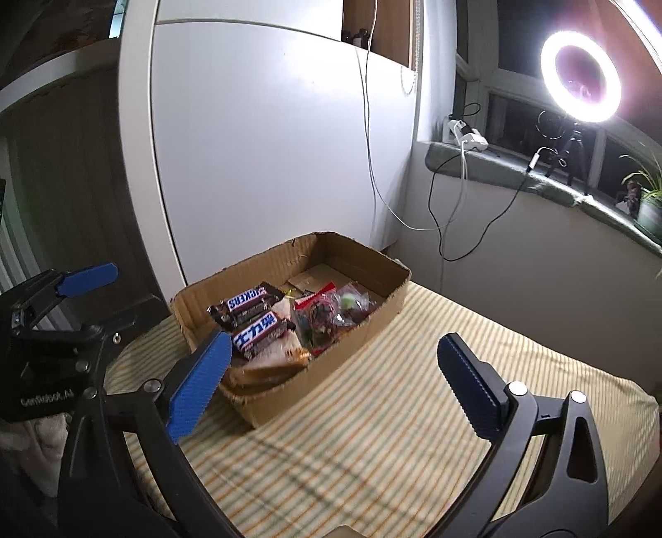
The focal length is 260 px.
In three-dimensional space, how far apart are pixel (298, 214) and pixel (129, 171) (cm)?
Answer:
29.2cm
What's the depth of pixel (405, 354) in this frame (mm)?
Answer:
281mm
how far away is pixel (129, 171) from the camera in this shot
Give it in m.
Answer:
0.199m
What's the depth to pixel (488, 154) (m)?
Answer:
0.561m
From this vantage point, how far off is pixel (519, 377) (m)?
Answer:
0.234m
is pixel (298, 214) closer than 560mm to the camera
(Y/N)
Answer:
Y
